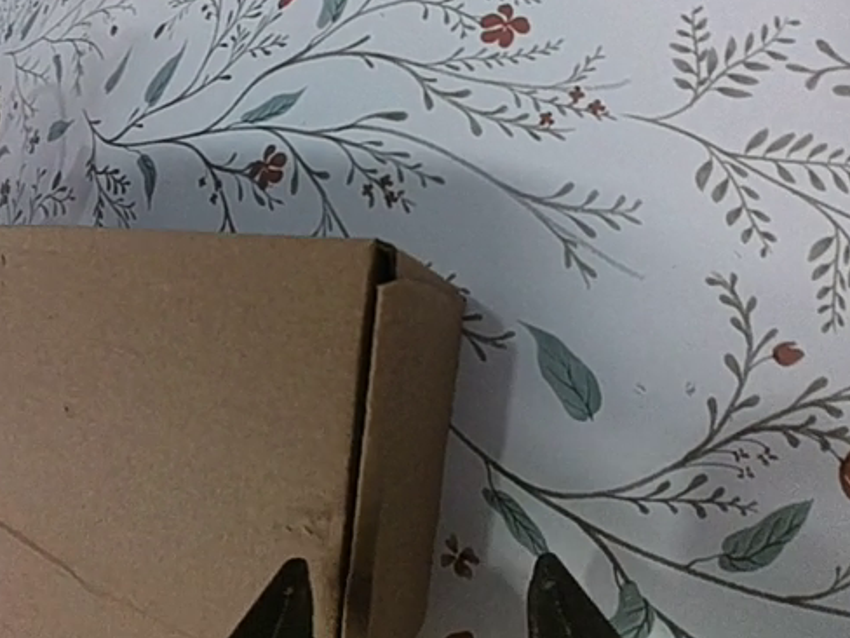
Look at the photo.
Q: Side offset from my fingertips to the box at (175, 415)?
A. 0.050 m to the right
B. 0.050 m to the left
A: B.
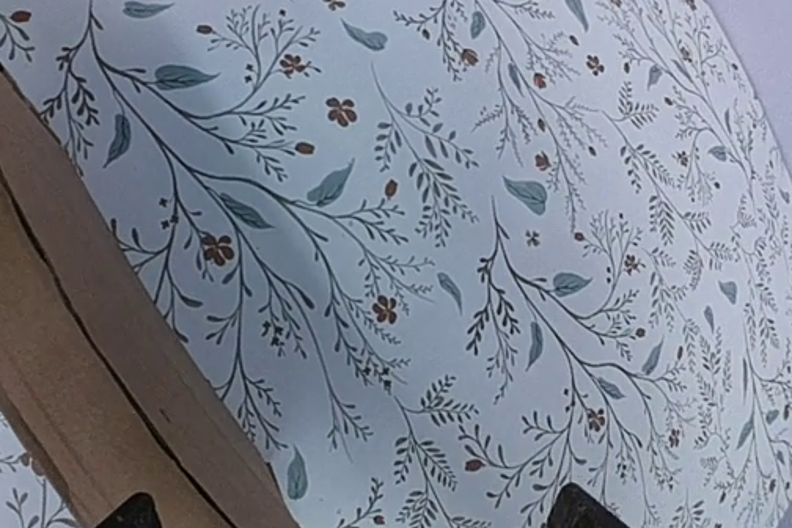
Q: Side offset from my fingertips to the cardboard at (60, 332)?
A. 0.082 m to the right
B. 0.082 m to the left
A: B.
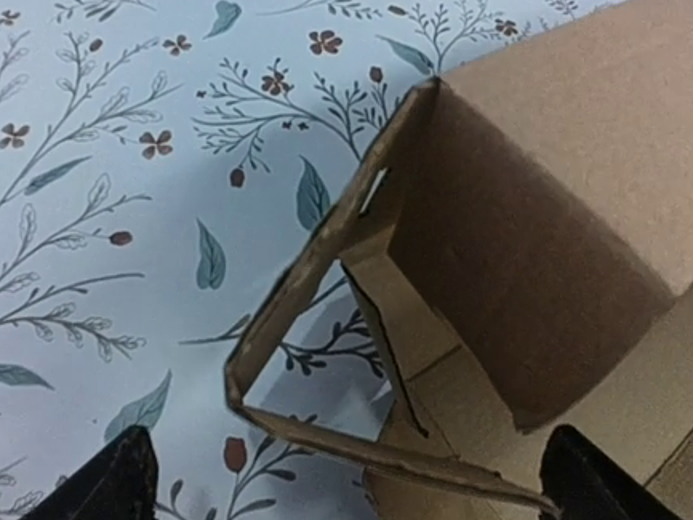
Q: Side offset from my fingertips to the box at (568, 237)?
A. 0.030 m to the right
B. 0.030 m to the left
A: A.
